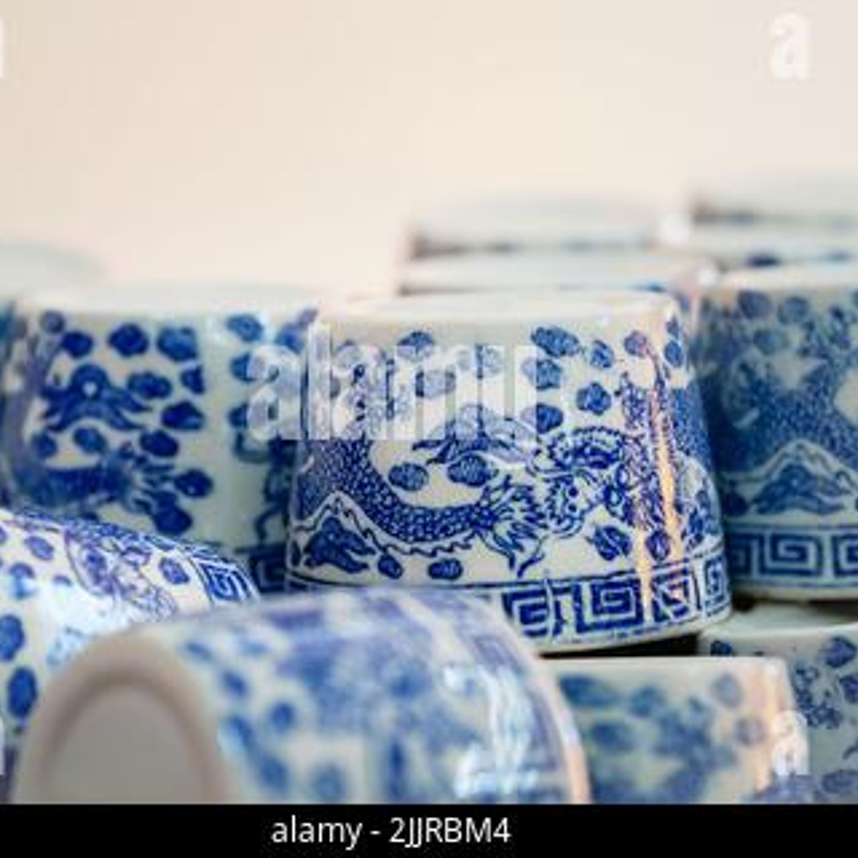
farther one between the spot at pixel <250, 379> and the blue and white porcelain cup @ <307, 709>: The spot at pixel <250, 379>
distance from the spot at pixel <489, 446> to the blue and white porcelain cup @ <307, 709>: 9 cm
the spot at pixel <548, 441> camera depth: 47 cm
